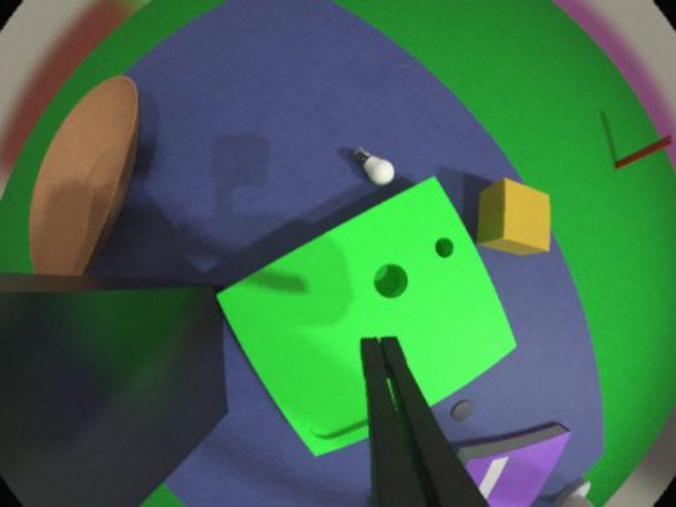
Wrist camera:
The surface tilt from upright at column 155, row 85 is 90°.
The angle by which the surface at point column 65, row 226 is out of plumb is 53°.
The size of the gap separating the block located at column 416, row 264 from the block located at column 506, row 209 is 0.7 inches.
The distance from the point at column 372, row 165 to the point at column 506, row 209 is 4.1 inches.
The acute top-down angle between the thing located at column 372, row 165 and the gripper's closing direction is 45°.
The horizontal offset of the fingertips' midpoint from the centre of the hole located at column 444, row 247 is 2.9 inches.
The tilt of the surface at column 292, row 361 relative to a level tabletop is 0°.
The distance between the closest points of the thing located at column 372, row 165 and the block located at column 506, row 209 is 3.2 inches.
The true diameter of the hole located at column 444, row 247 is 0.6 inches.
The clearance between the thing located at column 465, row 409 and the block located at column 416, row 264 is 1.4 inches.
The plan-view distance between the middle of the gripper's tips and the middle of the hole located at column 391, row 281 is 1.3 inches.
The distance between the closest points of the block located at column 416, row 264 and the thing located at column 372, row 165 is 0.6 inches.
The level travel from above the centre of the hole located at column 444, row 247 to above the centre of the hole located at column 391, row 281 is 1.7 inches.
